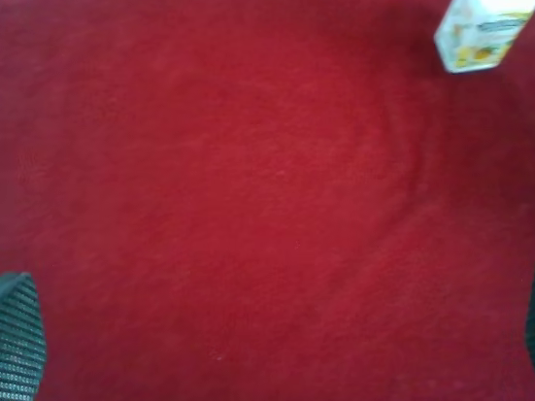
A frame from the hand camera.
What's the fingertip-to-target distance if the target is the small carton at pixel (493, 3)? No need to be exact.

0.37 m

